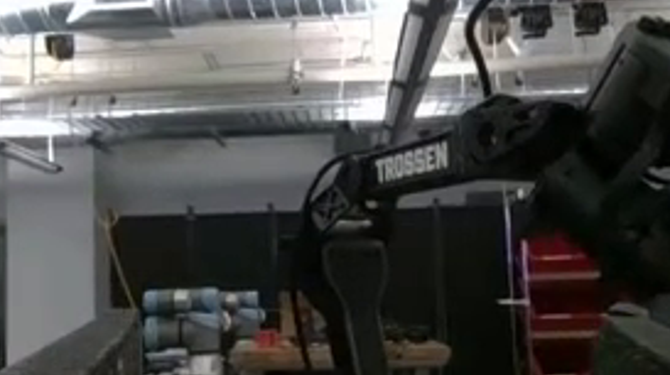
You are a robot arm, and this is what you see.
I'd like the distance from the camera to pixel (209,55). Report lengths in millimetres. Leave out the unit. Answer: 4598
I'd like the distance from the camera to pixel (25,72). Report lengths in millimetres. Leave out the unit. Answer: 4479
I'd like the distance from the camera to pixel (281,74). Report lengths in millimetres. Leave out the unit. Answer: 4845
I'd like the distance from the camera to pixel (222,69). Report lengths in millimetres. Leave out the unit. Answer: 4793
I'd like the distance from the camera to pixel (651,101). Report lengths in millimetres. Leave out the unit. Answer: 446
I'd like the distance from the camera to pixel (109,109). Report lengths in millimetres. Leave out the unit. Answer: 4718
